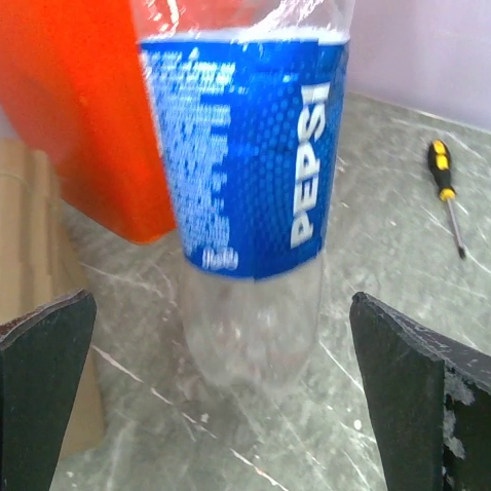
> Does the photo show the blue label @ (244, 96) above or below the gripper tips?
Above
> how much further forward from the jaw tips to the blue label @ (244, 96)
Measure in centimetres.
2.6
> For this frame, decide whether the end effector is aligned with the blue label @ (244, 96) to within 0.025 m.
No
